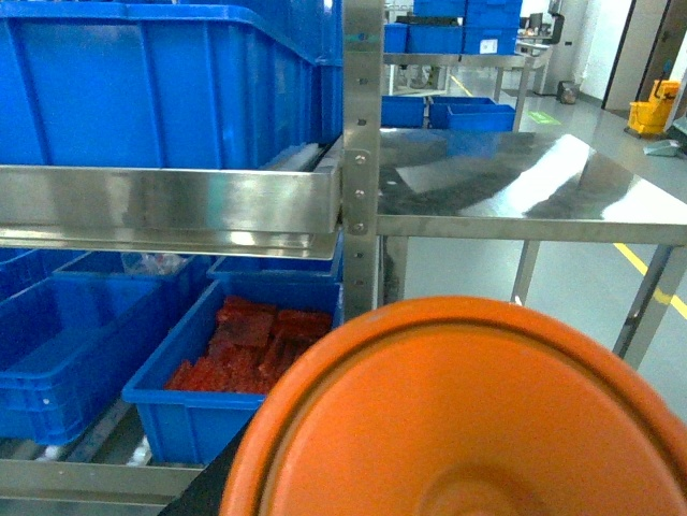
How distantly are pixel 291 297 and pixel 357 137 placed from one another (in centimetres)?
64.6

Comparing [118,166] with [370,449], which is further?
[118,166]

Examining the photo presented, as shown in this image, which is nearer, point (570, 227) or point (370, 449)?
point (370, 449)

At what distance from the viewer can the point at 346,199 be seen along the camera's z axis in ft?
2.00

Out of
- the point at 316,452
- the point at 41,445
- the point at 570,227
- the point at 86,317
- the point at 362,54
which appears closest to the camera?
the point at 316,452

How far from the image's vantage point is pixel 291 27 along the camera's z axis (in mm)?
856

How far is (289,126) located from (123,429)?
67.3 cm

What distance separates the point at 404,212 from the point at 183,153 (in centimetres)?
36.6

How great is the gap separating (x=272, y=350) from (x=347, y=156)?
0.54 metres

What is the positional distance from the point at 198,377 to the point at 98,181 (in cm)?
50.7

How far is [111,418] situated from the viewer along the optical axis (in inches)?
34.31

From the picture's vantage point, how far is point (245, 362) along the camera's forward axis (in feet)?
3.07

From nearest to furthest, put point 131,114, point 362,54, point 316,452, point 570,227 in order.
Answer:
point 316,452
point 131,114
point 362,54
point 570,227

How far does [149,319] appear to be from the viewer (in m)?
1.09

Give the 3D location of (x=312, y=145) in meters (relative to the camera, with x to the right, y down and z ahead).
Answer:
(-0.077, -0.244, 0.863)

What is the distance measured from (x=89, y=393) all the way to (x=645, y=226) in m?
1.06

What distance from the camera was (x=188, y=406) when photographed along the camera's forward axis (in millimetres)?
720

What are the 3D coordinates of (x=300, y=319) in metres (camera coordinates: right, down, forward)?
(-0.126, 0.128, 1.061)

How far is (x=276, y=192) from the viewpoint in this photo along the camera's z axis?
0.47 metres

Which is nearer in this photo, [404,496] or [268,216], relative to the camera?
[404,496]

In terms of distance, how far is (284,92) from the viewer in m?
0.63

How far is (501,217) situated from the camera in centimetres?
70.2

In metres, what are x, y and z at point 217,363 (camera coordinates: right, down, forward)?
(-0.284, 0.204, 0.916)
